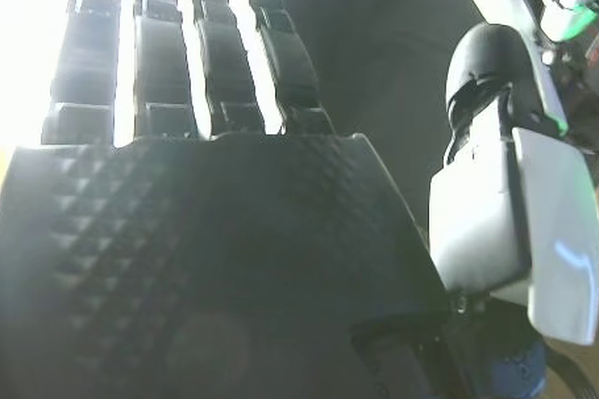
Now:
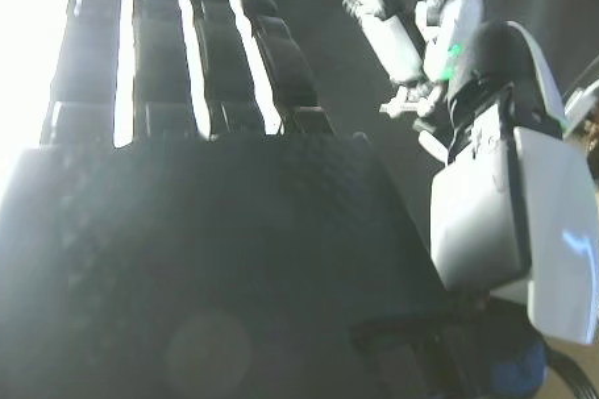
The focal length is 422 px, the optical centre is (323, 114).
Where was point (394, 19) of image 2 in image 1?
out of view
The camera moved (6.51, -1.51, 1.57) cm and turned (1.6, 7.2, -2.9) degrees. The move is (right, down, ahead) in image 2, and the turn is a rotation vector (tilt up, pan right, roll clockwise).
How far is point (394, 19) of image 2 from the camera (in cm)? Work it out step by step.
Same point in image 1: out of view, so can't triangulate
Depth by eye: about 39.2 cm
